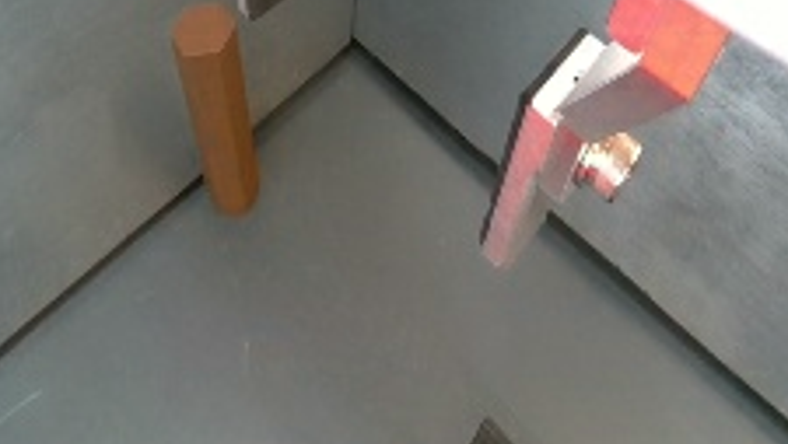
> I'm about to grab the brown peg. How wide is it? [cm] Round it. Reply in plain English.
My estimate is 3 centimetres.
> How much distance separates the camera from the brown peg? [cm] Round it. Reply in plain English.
The camera is 29 centimetres from the brown peg.
